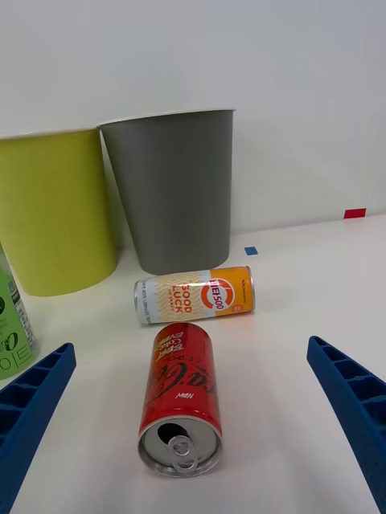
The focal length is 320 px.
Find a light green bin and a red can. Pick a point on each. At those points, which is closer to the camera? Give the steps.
Light green bin: pixel (55, 213), depth: about 43.1 cm
Red can: pixel (179, 397), depth: about 19.4 cm
Depths: 19.4 < 43.1
Answer: red can
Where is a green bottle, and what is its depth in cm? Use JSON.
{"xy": [12, 324], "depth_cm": 30.6}
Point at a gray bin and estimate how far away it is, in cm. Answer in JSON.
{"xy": [171, 200], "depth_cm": 43.8}
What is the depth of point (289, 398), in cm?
24.8
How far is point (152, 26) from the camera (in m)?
0.488
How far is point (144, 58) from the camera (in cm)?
50.4
